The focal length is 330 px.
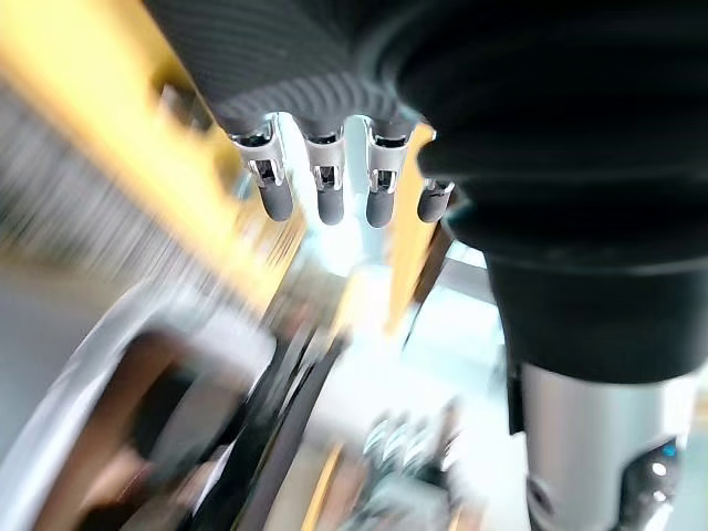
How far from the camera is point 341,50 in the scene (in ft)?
0.22

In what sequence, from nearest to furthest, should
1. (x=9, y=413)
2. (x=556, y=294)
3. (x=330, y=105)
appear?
(x=556, y=294) → (x=330, y=105) → (x=9, y=413)

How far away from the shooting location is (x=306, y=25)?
2.51 inches

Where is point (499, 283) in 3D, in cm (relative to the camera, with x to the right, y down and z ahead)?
(2.6, 0.2, 6.4)

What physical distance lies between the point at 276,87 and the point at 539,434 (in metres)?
0.10

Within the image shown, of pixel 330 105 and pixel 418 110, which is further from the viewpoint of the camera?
pixel 330 105

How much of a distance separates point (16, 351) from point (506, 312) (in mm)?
417

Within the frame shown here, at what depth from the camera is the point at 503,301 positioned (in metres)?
0.06

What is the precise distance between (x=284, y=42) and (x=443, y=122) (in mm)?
38

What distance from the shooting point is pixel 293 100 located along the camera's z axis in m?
0.09

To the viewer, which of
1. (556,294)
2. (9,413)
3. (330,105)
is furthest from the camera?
(9,413)

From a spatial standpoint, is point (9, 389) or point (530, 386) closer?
point (530, 386)

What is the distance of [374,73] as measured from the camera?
7.3 centimetres

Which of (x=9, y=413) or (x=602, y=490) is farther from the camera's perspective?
(x=9, y=413)

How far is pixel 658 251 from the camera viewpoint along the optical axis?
1.74 inches

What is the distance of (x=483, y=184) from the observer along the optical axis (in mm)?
58

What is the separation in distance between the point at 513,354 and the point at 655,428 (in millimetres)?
23

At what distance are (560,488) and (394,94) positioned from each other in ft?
0.29

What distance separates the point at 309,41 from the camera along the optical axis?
6.8cm

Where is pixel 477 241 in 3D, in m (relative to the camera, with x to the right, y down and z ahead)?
(0.021, -0.006, 0.062)

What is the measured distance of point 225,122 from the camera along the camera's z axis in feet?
0.33

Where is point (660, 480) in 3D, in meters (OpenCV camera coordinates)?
(0.048, 0.033, 0.053)
